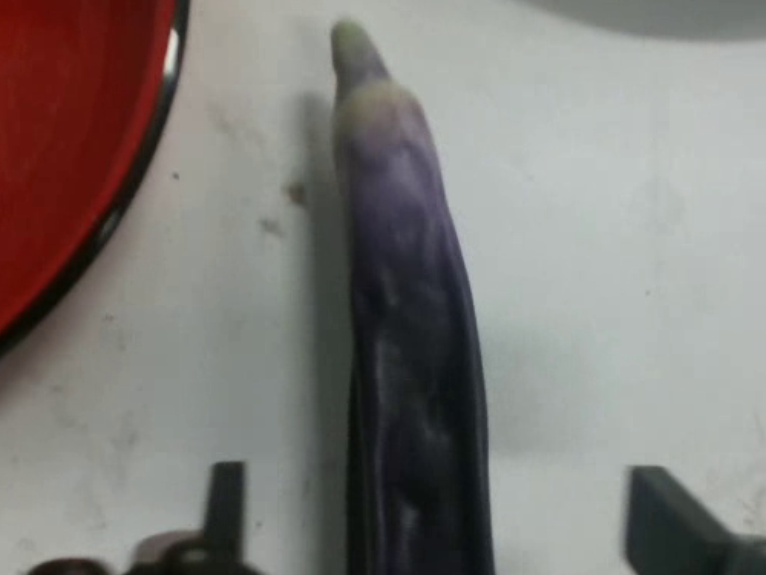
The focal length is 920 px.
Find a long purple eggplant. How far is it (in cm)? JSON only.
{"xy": [422, 568], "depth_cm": 20.9}
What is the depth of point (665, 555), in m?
0.155
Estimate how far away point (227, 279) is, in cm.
25.0
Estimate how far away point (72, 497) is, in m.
0.243
